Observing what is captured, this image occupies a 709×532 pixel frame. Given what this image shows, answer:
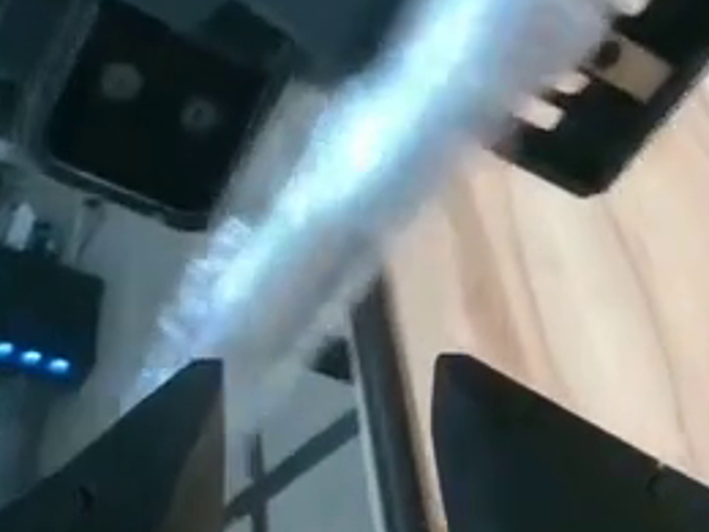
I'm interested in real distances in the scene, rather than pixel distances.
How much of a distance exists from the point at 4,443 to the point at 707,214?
3.689 metres

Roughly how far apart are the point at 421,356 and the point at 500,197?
4.39 inches

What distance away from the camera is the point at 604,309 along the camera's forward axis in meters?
0.469

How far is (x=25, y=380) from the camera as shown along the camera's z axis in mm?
3866

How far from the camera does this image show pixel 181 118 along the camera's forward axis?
183 mm

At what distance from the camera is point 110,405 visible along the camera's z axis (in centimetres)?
332.3

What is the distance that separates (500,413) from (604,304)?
15.61 inches

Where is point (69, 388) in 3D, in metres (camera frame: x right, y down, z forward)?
(-1.234, 0.529, 3.717)

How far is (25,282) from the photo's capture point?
11.836 ft

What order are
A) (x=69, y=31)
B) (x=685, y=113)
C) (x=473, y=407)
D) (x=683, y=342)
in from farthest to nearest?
(x=685, y=113) > (x=683, y=342) > (x=69, y=31) > (x=473, y=407)

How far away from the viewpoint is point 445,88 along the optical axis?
3.72 inches

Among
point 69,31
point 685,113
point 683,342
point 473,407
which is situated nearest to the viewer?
point 473,407

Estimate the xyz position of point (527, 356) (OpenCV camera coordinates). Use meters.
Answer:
(0.093, 0.049, 0.500)

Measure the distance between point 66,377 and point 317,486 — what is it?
6.244 ft

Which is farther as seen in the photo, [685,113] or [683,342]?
[685,113]

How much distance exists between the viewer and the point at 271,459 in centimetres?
229.8

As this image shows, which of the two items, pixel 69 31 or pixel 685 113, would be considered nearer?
pixel 69 31

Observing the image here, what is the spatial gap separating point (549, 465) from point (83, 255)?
4377mm

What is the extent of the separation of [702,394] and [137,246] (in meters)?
3.401

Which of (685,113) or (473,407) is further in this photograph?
(685,113)

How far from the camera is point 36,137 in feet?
0.576

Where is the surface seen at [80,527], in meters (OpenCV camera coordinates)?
(-0.020, 0.019, 0.063)

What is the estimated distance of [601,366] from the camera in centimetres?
45.7
